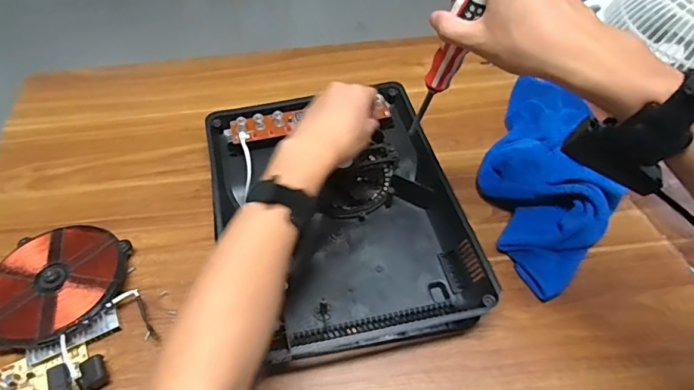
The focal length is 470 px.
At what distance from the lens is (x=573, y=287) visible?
0.543 meters

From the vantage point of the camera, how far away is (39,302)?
47.9 centimetres

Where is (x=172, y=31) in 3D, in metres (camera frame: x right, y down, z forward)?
(-0.888, -0.828, 2.315)

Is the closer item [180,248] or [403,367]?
[403,367]

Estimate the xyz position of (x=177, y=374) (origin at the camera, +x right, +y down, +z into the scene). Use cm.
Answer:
(-10.8, 11.4, 28.6)

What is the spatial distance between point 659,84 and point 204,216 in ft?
1.539

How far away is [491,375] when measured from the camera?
0.486m

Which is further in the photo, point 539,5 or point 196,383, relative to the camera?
point 539,5

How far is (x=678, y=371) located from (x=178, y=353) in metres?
0.492

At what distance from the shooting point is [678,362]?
50.6 cm

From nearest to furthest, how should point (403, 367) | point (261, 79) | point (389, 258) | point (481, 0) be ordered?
point (481, 0)
point (403, 367)
point (389, 258)
point (261, 79)

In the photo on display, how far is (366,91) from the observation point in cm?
49.2

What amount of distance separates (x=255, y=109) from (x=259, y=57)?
0.678 feet

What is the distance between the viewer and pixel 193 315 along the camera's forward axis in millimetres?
310

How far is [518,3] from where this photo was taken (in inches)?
13.91

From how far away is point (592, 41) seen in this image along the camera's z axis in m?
0.335

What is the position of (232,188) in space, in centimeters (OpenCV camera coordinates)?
(-14.9, -0.9, 59.5)

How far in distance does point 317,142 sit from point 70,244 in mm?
349

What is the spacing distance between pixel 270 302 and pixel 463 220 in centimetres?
25.8

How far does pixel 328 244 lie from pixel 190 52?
2.109 meters

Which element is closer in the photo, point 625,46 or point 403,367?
point 625,46

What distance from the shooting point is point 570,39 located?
339mm

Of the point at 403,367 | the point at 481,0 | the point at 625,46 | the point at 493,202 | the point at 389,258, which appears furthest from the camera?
the point at 493,202
